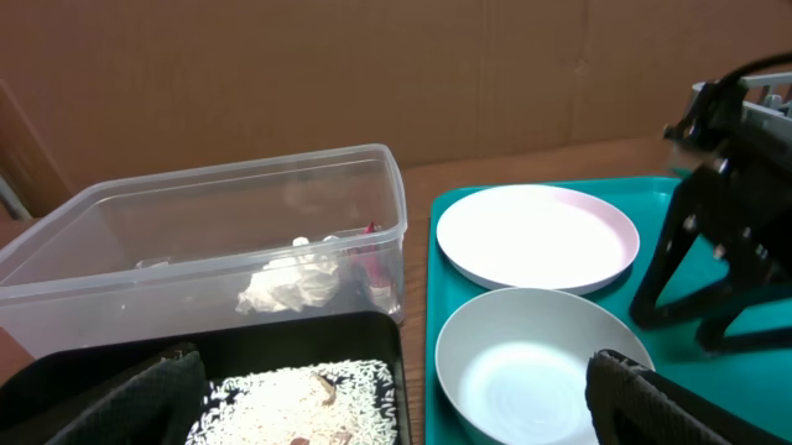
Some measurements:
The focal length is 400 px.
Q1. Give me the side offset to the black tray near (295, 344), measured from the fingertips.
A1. Left by 7.3 centimetres.

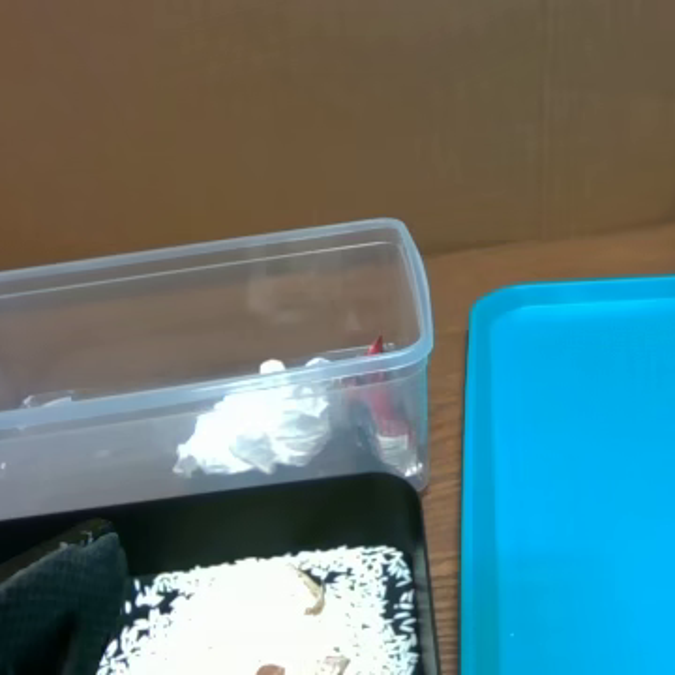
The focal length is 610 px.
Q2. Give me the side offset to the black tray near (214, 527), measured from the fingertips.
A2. Left by 9.6 centimetres.

